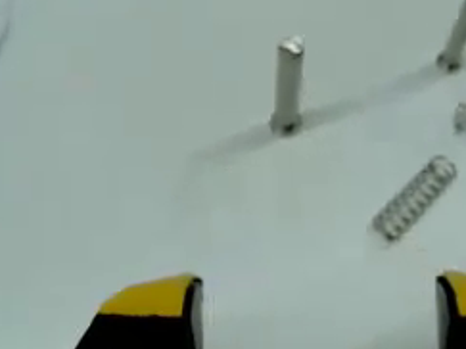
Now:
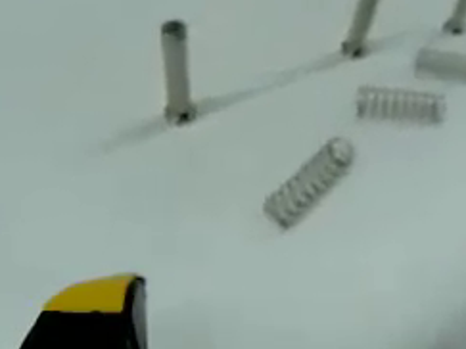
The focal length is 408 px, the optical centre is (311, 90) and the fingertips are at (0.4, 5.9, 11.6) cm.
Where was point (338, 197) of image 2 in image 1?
[438, 212]
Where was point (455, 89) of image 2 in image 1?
out of view
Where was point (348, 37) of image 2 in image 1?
[444, 51]
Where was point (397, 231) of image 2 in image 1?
out of view
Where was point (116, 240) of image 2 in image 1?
[218, 251]
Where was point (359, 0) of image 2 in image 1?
[459, 18]
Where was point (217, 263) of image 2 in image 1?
[326, 277]
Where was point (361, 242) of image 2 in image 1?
[459, 257]
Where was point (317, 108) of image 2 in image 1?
[417, 123]
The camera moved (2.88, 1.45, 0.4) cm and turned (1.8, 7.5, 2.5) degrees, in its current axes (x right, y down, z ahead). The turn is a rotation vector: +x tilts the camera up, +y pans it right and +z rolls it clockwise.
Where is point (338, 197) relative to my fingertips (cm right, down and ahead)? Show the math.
Same point in image 1: (438, 212)
Lens distortion: too large to triangulate
Estimated depth: about 19.3 cm
Right of the camera = (x - centre x) * depth / focal length = (338 - 311) * 19.3 / 408 = 1.3 cm
Down from the camera = (y - centre y) * depth / focal length = (197 - 90) * 19.3 / 408 = 5.1 cm
Offset = (right, down, depth) - fingertips = (1.3, 5.1, 19.3) - (0.4, 5.9, 11.6) = (0.9, -0.8, 7.7) cm
Would closing now pinch that exact spot? no
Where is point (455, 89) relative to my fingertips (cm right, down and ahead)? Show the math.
Same point in image 1: out of view, so can't triangulate
Estimated depth: about 26.7 cm
Right of the camera: about 9.8 cm
Down from the camera: about -0.1 cm
Offset = (right, down, depth) - fingertips = (9.8, -0.1, 26.7) - (0.4, 5.9, 11.6) = (9.4, -6.0, 15.1) cm
Would closing now pinch that exact spot? no
